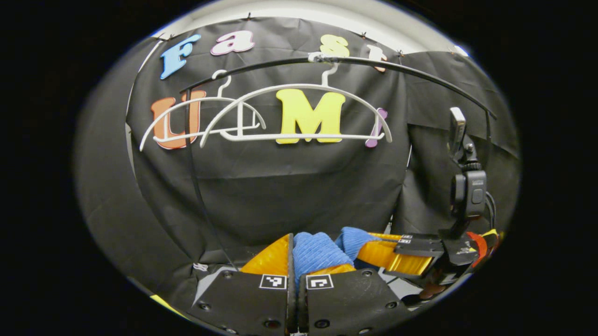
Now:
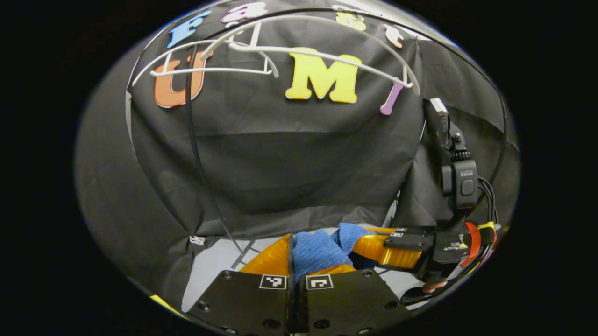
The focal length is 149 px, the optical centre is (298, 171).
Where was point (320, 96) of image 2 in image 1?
[308, 139]
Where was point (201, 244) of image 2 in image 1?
[204, 270]
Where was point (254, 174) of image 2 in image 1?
[252, 212]
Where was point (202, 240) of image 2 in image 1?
[205, 266]
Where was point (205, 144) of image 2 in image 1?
[205, 186]
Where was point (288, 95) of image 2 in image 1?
[278, 141]
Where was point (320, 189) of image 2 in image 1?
[314, 222]
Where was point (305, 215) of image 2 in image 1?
hidden
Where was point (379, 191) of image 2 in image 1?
[371, 218]
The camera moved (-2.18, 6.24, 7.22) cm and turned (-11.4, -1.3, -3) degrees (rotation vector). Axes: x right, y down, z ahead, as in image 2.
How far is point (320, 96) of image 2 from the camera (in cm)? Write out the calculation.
Match in image 1: (308, 139)
Lens distortion: too large to triangulate
Depth ≈ 56.1 cm
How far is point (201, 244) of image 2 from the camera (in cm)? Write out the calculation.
Match in image 1: (204, 270)
Lens distortion: too large to triangulate
Depth ≈ 71.8 cm
